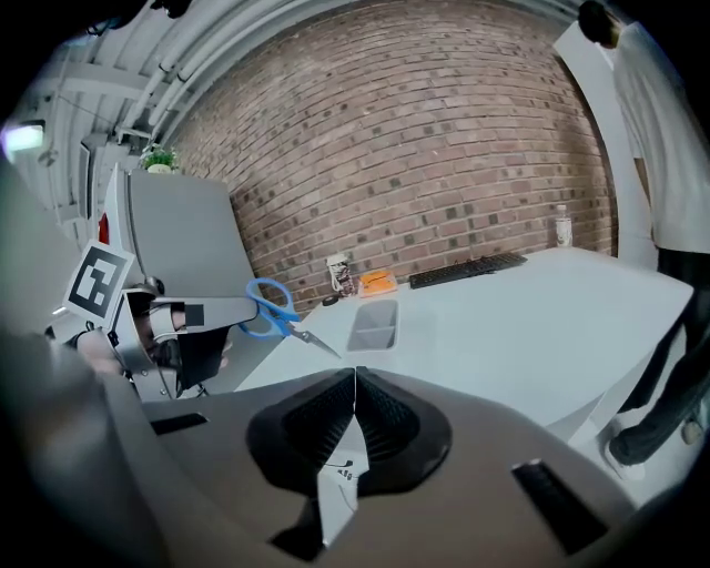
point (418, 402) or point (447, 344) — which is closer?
point (418, 402)

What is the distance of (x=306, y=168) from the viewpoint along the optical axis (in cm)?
63.3

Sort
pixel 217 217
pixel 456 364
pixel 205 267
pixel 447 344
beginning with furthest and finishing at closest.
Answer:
pixel 217 217 → pixel 205 267 → pixel 447 344 → pixel 456 364

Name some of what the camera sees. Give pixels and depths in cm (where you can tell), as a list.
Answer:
- scissors (272,310): 18.2 cm
- grey two-compartment container (374,325)

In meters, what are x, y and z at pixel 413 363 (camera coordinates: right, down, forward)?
(0.101, 0.139, 0.270)

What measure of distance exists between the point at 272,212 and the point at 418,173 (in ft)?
2.21

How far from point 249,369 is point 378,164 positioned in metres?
1.01

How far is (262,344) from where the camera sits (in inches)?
28.73

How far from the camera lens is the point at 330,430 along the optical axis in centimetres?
7.6

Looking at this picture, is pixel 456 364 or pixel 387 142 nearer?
pixel 456 364

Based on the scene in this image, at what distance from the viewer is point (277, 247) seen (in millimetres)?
781

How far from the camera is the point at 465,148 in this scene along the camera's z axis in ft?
1.57

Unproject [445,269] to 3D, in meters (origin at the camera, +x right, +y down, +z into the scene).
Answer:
(0.352, -0.061, 0.611)

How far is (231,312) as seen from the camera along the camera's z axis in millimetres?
143

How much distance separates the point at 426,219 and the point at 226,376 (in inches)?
39.11

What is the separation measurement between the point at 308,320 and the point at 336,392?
558 millimetres

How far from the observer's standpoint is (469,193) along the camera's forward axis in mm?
533

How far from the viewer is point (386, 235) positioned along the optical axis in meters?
0.66
